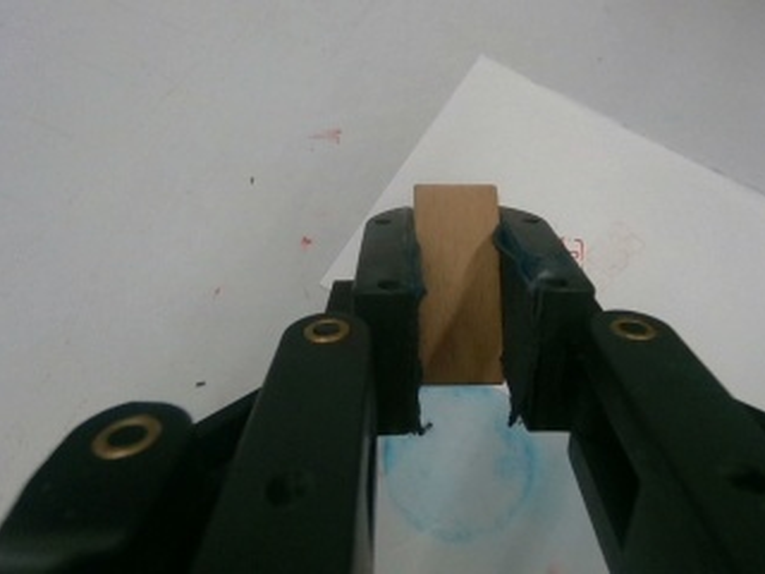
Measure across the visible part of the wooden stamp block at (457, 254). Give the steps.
Physical span ≈ 3.9 cm
Opposite edges: (455, 184), (461, 380)
Apparent span = √((461 - 455)² + (380 - 184)²) = 196 px
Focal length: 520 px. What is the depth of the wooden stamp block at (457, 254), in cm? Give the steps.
Distance from the camera = focal length · physical span / apparent span = 520 · 3.9 / 196 = 10.3 cm
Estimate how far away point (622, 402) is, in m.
0.067
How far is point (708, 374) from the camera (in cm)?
6.9
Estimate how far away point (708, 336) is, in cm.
16.9
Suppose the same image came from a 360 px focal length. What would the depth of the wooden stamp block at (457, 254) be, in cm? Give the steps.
Distance from the camera = focal length · physical span / apparent span = 360 · 3.9 / 196 = 7.2 cm
